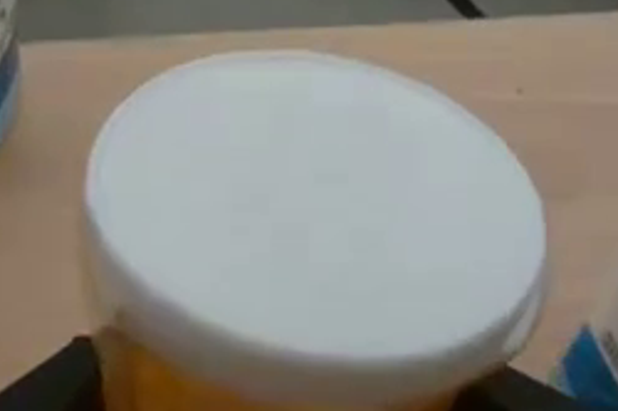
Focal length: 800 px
Do you know how wide the white cap located at (320, 233) is in centimeters? Round it. Tell me briefly.
Around 5 centimeters across.
camera to the white cap located at (320, 233) distance pls
Measure in centimeters. Round it. Tell me briefly.
That's 8 centimeters.
